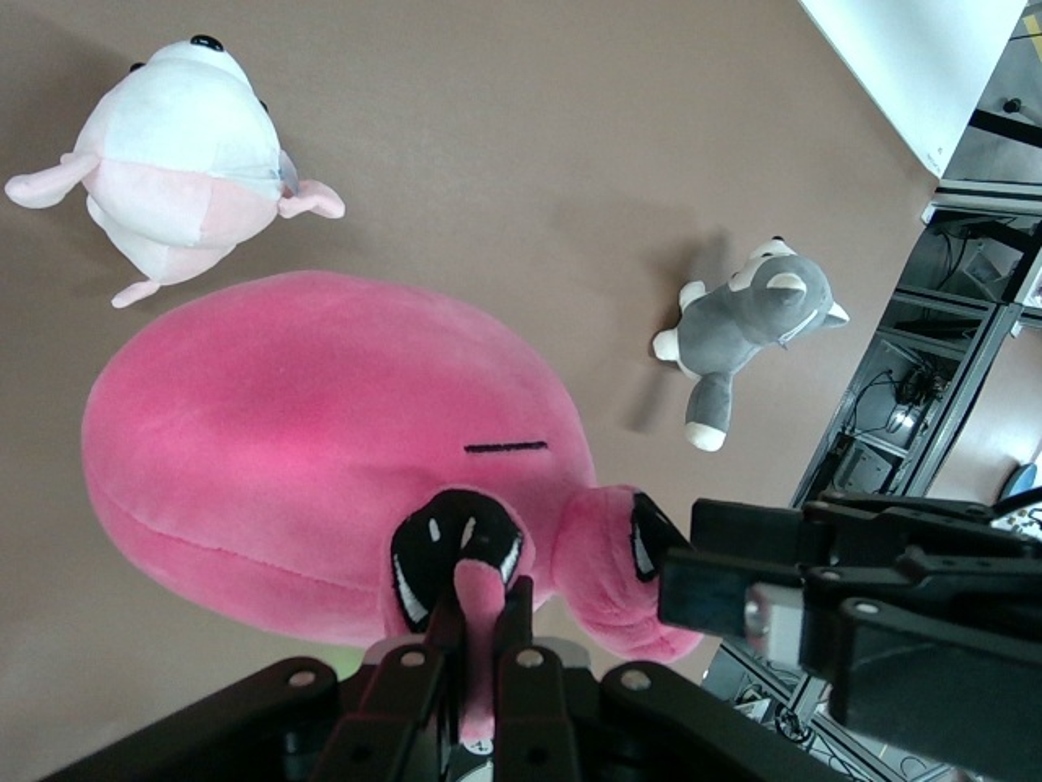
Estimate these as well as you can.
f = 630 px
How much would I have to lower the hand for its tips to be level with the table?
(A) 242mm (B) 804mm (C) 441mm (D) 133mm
C

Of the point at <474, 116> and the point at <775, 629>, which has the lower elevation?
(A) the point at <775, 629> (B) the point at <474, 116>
B

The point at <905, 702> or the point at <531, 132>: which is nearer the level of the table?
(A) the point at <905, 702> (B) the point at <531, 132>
B

